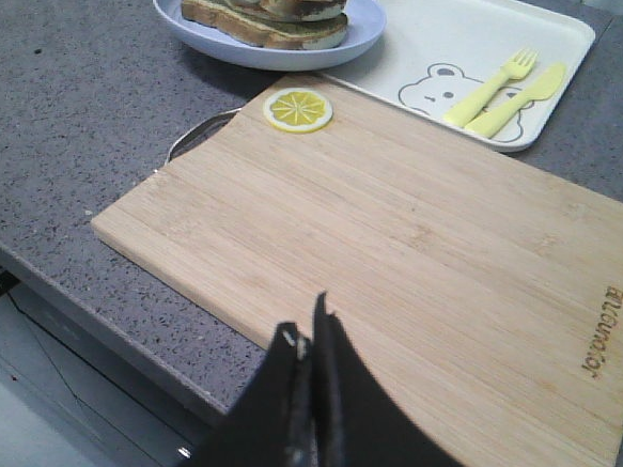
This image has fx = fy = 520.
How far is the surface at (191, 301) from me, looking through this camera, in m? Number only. 0.331
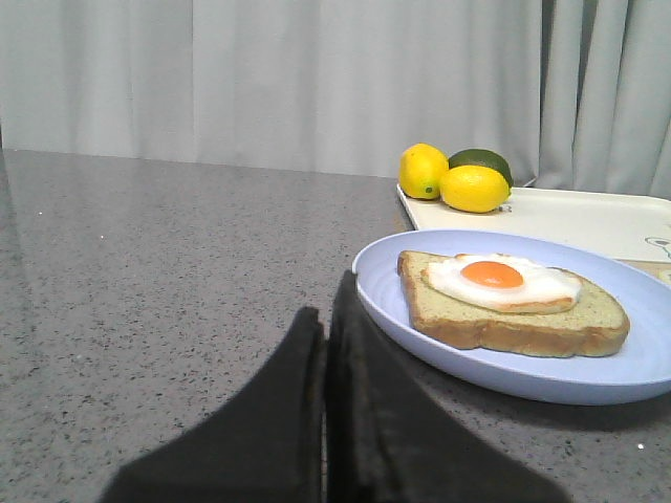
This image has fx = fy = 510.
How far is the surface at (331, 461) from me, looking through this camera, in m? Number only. 0.092
